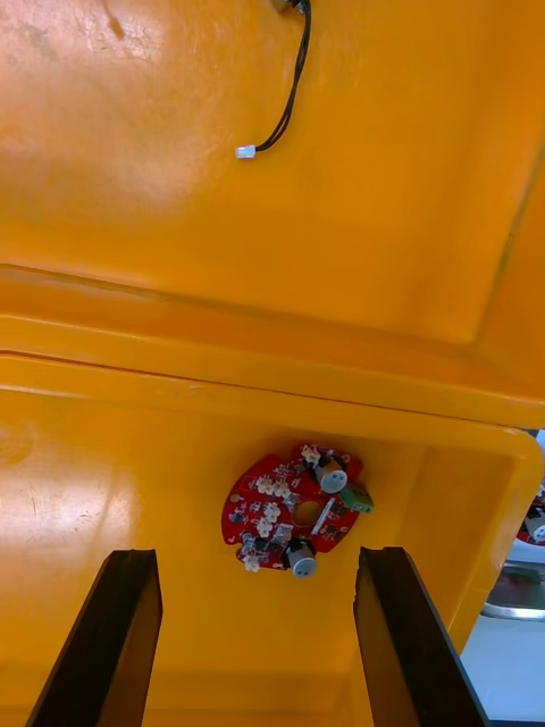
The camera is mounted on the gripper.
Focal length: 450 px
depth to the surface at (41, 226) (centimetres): 21.5
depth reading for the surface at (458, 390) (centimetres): 19.7
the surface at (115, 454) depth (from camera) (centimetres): 25.5
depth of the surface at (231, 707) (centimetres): 33.3
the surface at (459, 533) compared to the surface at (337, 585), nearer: surface at (459, 533)
